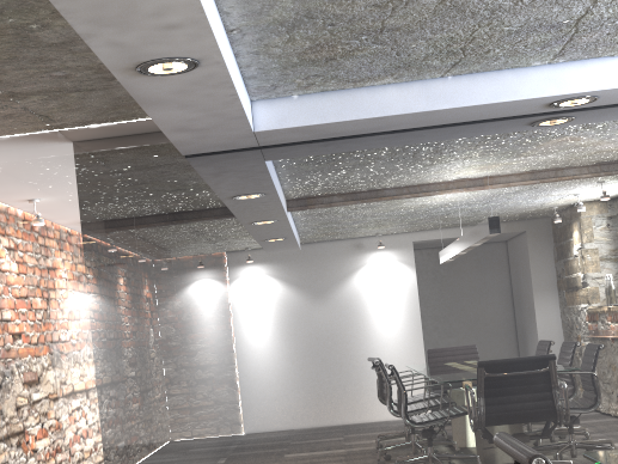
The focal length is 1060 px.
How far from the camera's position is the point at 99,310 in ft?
16.5

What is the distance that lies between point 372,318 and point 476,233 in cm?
62

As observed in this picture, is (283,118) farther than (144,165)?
No

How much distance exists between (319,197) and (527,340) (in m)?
1.17

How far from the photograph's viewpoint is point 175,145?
476 centimetres

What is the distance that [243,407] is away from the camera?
4965 mm

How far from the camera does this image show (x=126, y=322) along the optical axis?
197 inches

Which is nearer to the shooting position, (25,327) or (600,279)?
(25,327)

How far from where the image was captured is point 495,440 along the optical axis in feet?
8.28

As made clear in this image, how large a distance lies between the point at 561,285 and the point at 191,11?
2.70 metres

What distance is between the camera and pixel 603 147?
16.5ft

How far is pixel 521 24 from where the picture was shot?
398cm

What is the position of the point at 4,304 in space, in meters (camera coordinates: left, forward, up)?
(1.08, 3.70, -0.26)

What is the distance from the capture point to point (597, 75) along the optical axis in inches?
183

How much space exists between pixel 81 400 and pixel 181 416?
526 millimetres

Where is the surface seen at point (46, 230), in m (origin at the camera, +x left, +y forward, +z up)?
(1.10, 4.40, 0.01)

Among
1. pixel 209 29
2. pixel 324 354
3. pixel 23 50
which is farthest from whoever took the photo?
pixel 324 354

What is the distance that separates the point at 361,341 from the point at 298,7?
6.53ft

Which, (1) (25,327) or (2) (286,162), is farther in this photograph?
(2) (286,162)

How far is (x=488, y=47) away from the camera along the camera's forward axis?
4252 millimetres

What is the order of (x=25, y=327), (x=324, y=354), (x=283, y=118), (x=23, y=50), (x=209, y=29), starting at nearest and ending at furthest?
(x=209, y=29) → (x=23, y=50) → (x=25, y=327) → (x=283, y=118) → (x=324, y=354)

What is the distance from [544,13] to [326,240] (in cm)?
159

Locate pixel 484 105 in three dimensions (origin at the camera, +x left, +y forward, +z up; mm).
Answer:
(-753, 4695, 539)
